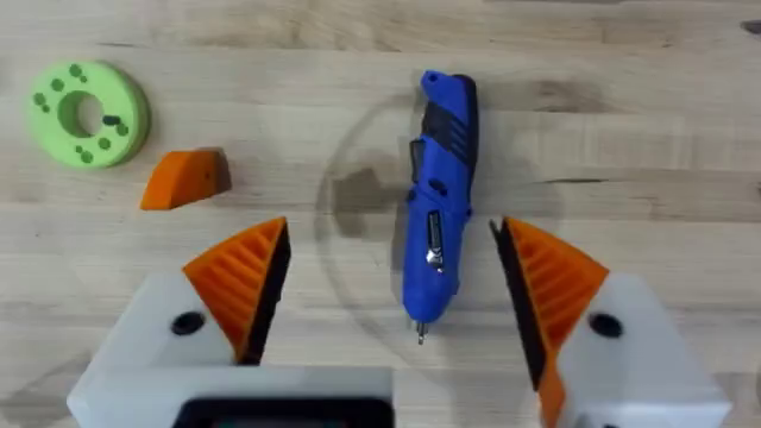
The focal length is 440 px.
Determine whether the blue screwdriver seen at (445, 146) is narrower than 30 millimeters. Write 1 for yes and 0 for no. Answer: 0
Need the blue screwdriver seen at (445, 146)'s length. Give it in millimeters. A rough figure will do. Just the number. Answer: 197
How far does the camera sit from the blue screwdriver seen at (445, 146)? Give it in millimeters. A rough figure will do. Just the number. Answer: 340
